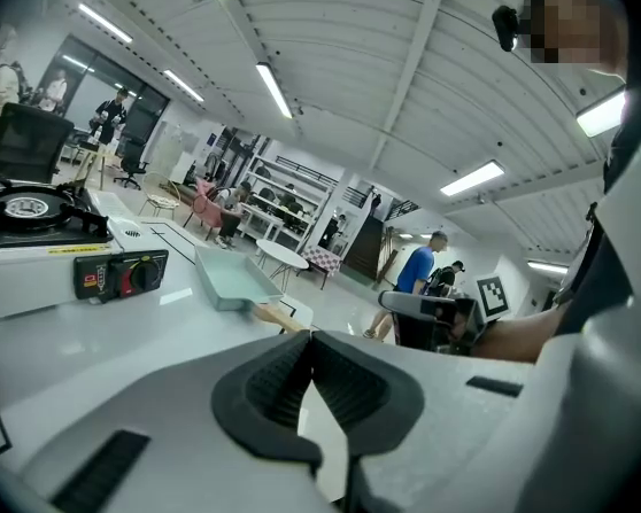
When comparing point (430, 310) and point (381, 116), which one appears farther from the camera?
point (381, 116)

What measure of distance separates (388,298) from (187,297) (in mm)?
330

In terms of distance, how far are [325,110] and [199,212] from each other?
2.637m

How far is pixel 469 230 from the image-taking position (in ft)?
11.438

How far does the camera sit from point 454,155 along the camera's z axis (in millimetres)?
1965

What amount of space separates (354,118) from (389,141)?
70.3 centimetres

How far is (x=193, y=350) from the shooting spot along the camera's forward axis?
18.2 centimetres

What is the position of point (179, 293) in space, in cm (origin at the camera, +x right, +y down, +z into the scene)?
(-24.9, 6.8, 25.3)

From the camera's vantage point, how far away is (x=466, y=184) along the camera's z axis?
182.3 cm

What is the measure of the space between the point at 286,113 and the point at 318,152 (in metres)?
1.533

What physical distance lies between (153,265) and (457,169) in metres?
3.448

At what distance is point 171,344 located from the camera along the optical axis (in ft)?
0.546

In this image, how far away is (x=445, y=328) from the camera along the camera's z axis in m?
0.199

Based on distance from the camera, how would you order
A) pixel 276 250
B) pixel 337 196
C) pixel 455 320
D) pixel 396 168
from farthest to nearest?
pixel 337 196, pixel 396 168, pixel 276 250, pixel 455 320

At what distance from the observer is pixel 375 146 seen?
284.6cm

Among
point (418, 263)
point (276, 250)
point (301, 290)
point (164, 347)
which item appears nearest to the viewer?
point (164, 347)

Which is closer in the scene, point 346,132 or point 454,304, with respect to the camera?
point 454,304

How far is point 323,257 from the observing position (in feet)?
10.347

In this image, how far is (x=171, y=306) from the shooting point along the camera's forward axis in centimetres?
21.6

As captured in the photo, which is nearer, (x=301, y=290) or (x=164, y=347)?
(x=164, y=347)

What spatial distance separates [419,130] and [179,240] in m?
2.900

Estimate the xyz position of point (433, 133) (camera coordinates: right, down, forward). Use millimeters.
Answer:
(1562, -1644, 1820)

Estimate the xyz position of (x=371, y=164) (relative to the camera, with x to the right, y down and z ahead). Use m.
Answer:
(1.082, -1.905, 3.285)
